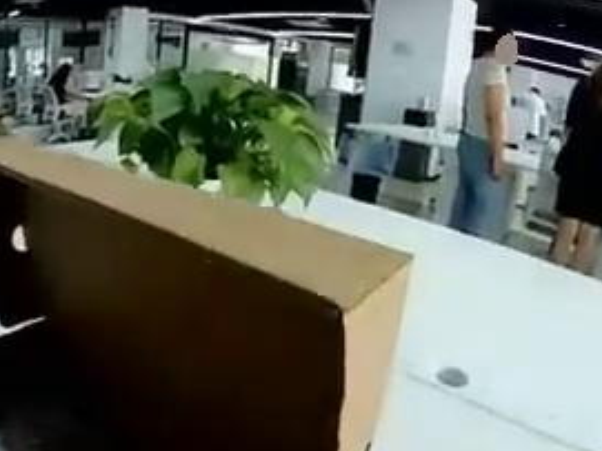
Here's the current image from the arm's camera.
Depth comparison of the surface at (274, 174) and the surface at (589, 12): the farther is the surface at (589, 12).
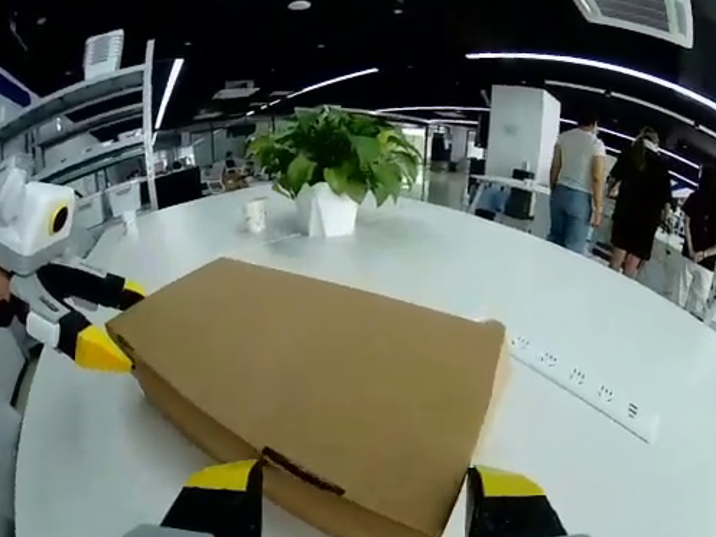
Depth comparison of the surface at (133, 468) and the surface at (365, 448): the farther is the surface at (133, 468).
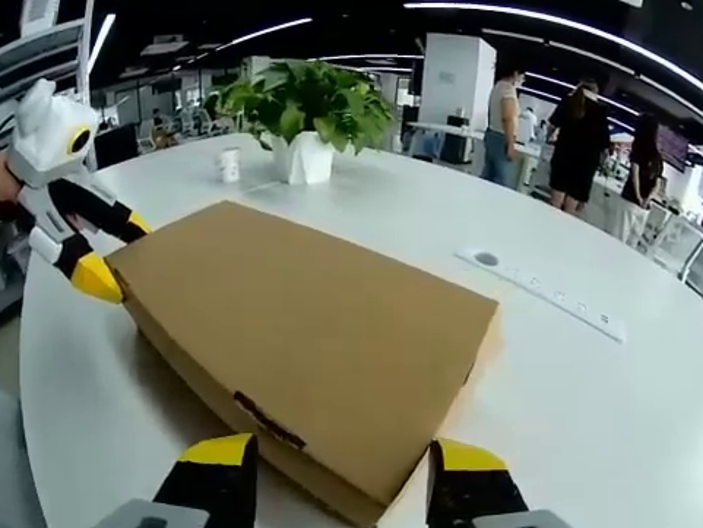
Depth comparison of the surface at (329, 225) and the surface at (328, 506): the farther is the surface at (329, 225).
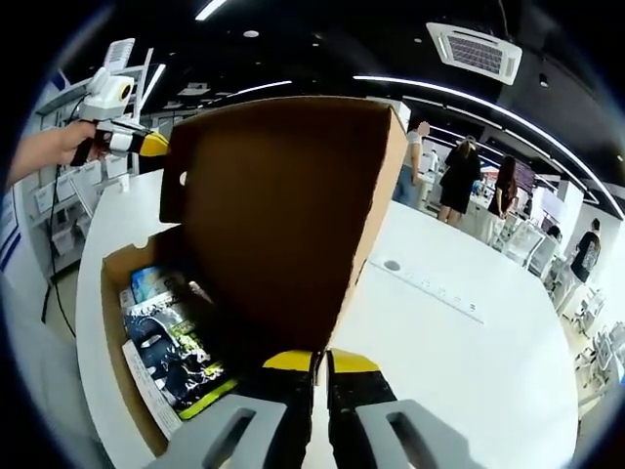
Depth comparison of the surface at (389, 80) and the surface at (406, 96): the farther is the surface at (406, 96).
